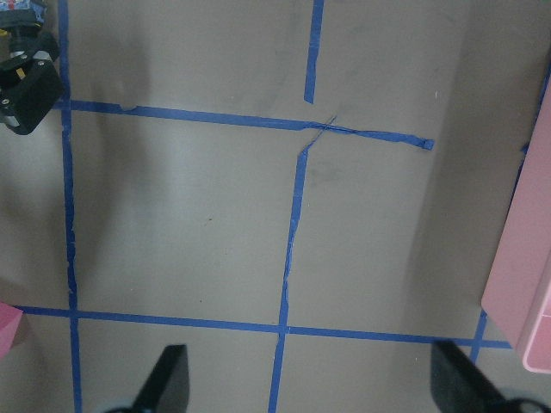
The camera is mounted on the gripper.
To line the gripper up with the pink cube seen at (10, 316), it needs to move 31.0cm to the left.
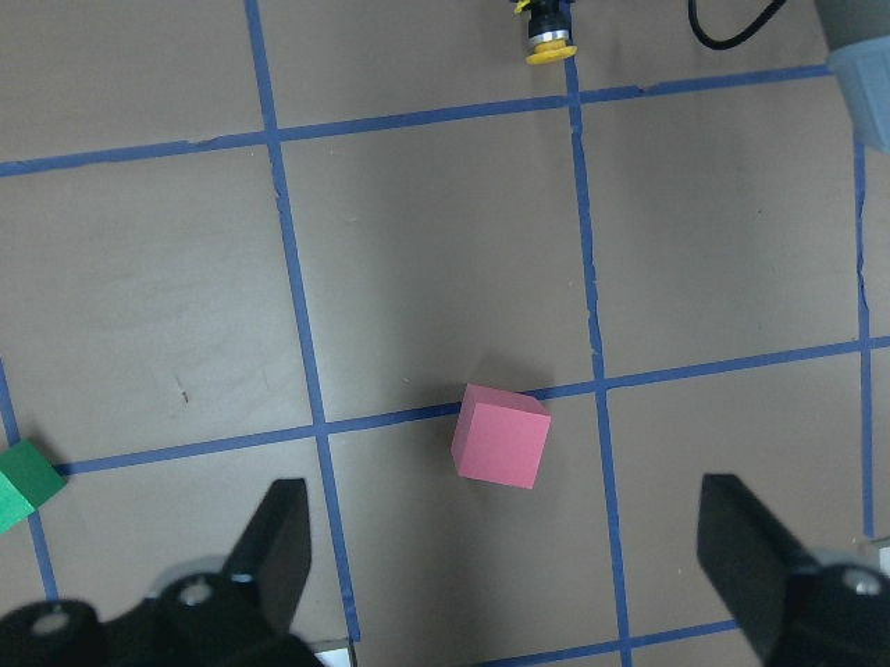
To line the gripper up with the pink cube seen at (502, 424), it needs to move 1.7cm to the right.
